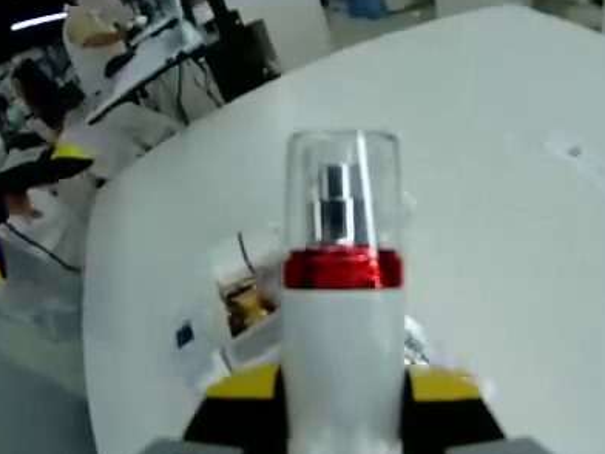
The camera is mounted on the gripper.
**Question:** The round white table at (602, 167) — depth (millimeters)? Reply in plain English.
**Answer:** Judging by eye, the round white table at (602, 167) is 233 millimetres from the camera.

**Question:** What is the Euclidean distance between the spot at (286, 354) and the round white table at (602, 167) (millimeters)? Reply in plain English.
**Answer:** Straight-line distance, the spot at (286, 354) to the round white table at (602, 167): 371 millimetres.

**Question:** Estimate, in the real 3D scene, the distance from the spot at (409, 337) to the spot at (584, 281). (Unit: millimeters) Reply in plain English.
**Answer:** Going straight from the spot at (409, 337) to the spot at (584, 281) covers 152 millimetres.

